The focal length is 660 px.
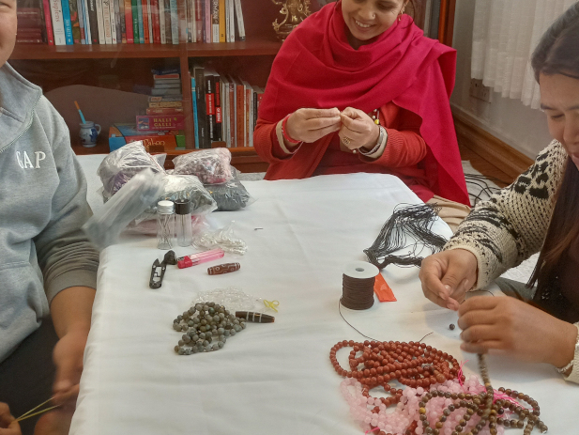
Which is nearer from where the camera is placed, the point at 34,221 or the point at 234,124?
the point at 34,221

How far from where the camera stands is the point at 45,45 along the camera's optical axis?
2761mm

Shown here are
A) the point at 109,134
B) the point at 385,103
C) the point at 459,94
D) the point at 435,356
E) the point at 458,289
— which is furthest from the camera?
the point at 459,94

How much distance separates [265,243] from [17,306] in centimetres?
43

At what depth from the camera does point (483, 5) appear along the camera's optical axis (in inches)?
117

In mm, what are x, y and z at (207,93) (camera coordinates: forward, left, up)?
(2970, 360, 548)

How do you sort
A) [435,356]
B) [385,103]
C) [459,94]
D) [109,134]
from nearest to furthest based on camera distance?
1. [435,356]
2. [385,103]
3. [109,134]
4. [459,94]

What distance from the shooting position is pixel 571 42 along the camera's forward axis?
36.6 inches

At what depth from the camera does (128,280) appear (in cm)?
110

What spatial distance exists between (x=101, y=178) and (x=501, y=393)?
885 mm

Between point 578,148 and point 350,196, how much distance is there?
0.55 m

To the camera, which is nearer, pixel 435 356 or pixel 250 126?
pixel 435 356

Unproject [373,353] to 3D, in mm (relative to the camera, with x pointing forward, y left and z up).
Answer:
(895, -114, -185)

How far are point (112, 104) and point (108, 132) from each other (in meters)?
0.12

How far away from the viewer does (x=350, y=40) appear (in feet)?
6.23

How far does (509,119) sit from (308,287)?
7.37 feet

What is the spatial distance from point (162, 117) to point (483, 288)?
6.93 ft

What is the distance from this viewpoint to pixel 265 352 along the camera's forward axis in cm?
91

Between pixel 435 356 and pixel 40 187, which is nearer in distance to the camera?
pixel 435 356

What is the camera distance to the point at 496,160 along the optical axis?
10.0 feet

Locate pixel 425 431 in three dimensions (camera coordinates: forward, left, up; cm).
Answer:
(77, -16, -25)

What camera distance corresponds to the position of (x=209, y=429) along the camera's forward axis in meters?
0.77

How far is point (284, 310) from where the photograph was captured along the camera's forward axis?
1015mm
